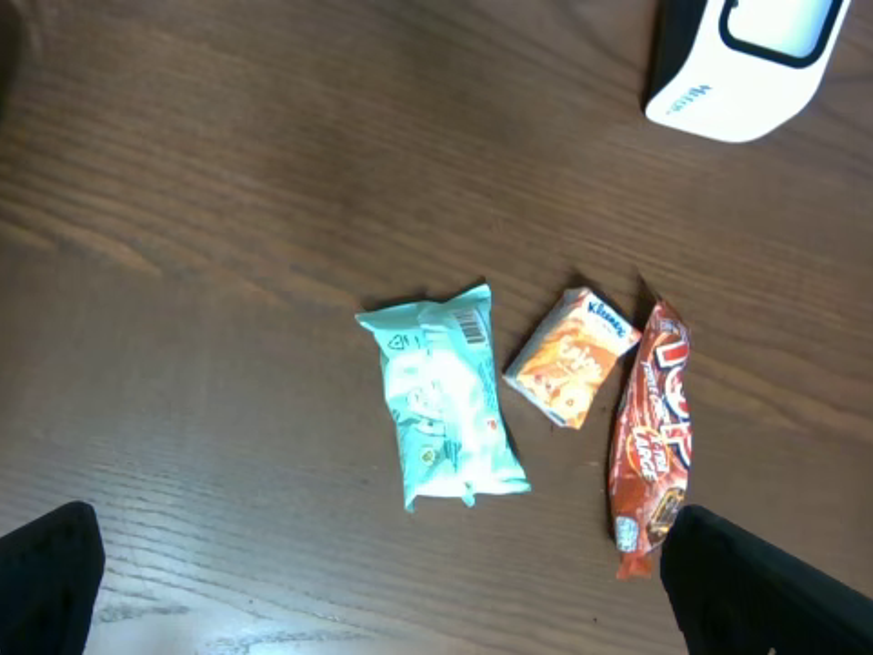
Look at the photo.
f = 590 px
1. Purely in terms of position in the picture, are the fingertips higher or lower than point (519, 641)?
higher
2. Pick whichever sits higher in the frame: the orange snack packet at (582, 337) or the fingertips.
the orange snack packet at (582, 337)
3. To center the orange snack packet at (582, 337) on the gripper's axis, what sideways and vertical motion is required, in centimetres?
right: 12.1 cm, then down: 8.7 cm
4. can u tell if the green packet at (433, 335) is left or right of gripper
right
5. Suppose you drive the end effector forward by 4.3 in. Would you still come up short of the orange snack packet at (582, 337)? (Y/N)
Y
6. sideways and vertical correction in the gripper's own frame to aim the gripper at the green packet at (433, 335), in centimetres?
right: 3.1 cm, then down: 8.1 cm
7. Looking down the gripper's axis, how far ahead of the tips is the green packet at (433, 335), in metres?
0.233 m
